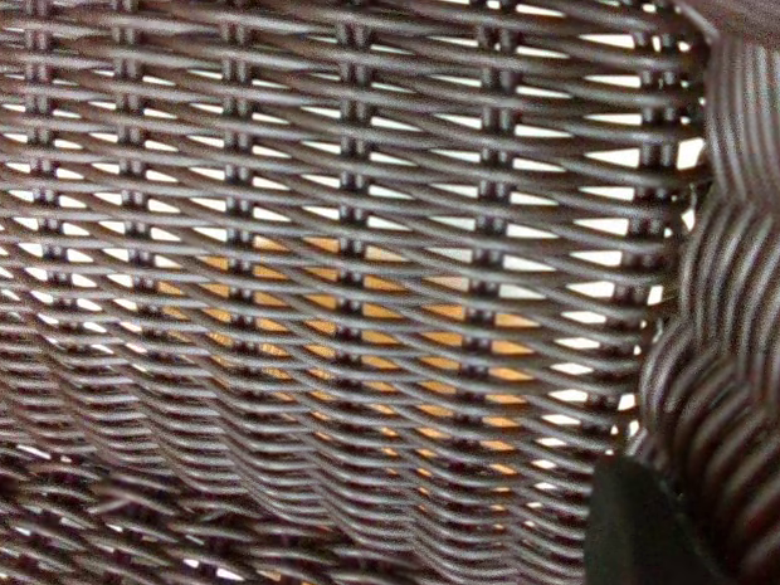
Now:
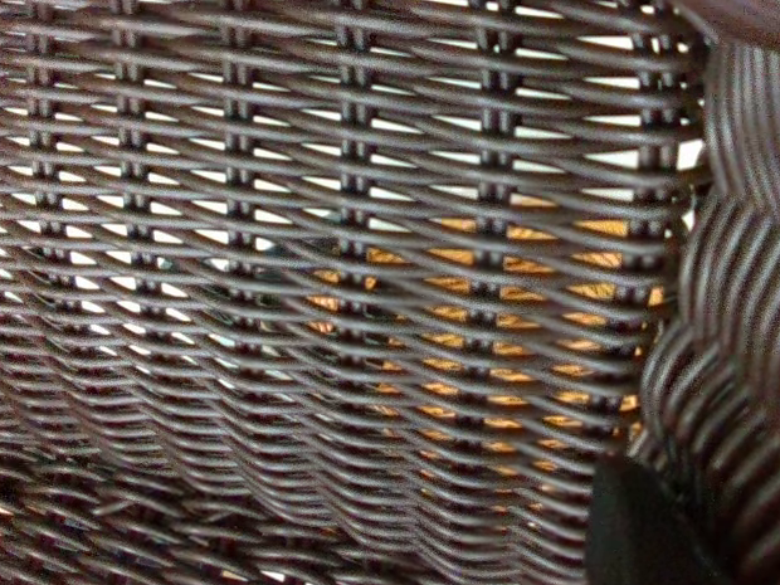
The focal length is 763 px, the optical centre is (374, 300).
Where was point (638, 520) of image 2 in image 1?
on the gripper
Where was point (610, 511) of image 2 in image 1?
on the gripper
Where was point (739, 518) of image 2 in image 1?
on the gripper
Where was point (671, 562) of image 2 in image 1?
on the gripper
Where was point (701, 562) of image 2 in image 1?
on the gripper
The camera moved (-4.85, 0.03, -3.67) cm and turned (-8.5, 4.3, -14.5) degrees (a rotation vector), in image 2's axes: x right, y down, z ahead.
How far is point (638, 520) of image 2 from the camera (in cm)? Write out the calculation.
In image 1: it moves with the camera, so can't triangulate
Depth by eye ≈ 10.1 cm
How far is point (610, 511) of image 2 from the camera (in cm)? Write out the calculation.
In image 1: it moves with the camera, so can't triangulate
Depth by eye ≈ 10.8 cm
